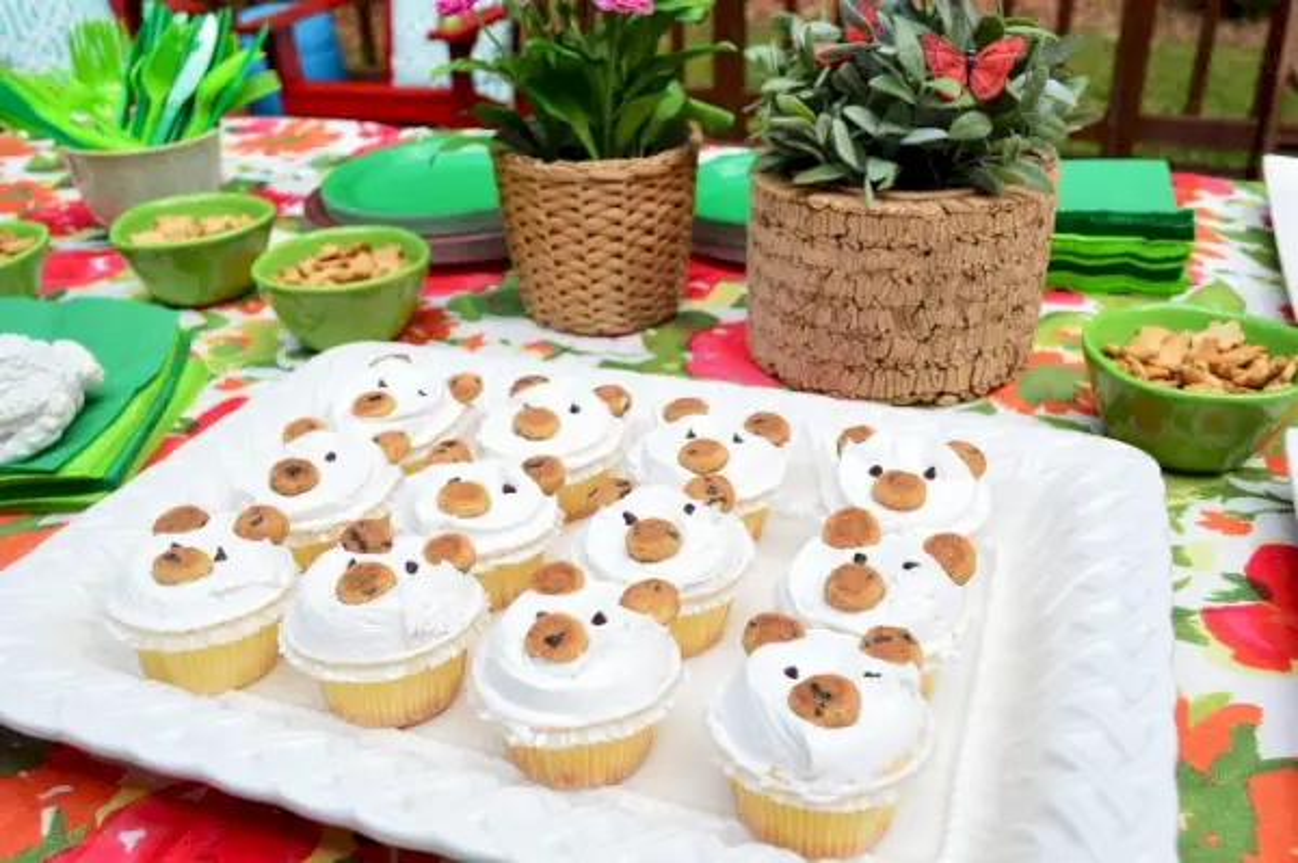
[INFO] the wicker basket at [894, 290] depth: 0.86 m
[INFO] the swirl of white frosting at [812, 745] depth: 0.62 m
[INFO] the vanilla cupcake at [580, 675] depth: 0.66 m
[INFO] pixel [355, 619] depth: 0.69 m
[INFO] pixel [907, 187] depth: 0.86 m
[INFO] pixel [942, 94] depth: 0.81 m
